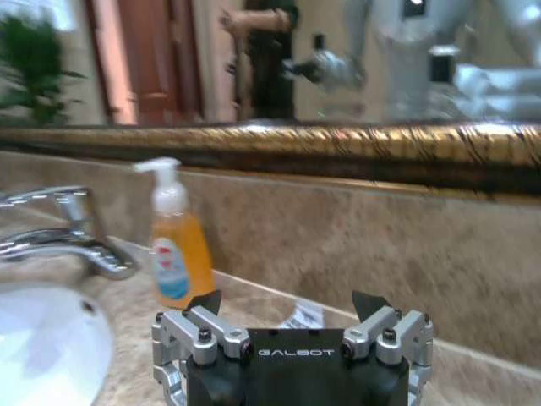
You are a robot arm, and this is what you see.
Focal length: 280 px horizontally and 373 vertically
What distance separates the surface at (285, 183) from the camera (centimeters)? Its depth is about 35.1 centimeters.
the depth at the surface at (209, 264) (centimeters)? Approximately 39.2 centimeters.
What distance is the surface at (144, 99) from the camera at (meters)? About 2.294 meters from the camera.
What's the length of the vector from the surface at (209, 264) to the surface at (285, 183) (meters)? I'd say 0.142 meters.
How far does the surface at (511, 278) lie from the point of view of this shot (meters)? About 0.254 meters from the camera.
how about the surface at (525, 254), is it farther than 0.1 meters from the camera Yes
